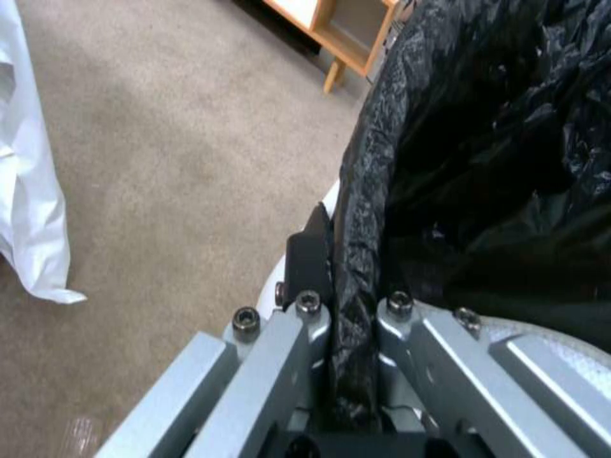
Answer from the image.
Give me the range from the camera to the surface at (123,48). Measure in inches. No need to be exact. Around 40 in.
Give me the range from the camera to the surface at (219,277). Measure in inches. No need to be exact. Around 27 in.
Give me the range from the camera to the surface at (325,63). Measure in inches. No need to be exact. Around 67 in.
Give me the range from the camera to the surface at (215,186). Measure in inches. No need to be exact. Around 33 in.
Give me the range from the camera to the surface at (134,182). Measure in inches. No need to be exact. Around 29 in.
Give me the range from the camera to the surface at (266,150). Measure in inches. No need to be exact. Around 40 in.
